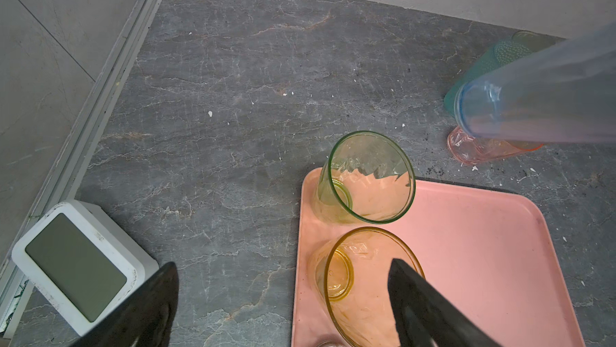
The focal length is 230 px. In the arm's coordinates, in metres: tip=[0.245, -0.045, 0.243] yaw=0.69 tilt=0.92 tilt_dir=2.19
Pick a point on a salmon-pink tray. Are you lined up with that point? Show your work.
Salmon-pink tray: pixel (474, 234)
Where the gripper would land, going straight down: (266, 268)
Error right in the image ≈ 0.311 m
Error up in the image ≈ 0.038 m
Image right, in the arm's axes = (cos(yaw), sin(yaw)) = (cos(0.69), sin(0.69)) = (0.771, 0.637)
Image up, in the arm's axes = (-sin(yaw), cos(yaw)) = (-0.637, 0.771)
Move = error right × image right + error up × image up = 0.311 × (0.771, 0.637) + 0.038 × (-0.637, 0.771) = (0.216, 0.227) m
Goal = tip + move = (0.245, -0.045) + (0.216, 0.227) = (0.461, 0.182) m
Distance to move = √(0.216² + 0.227²) = 0.313 m
Lined up (within 0.02 m)? 0.313 ≥ 0.02, so no
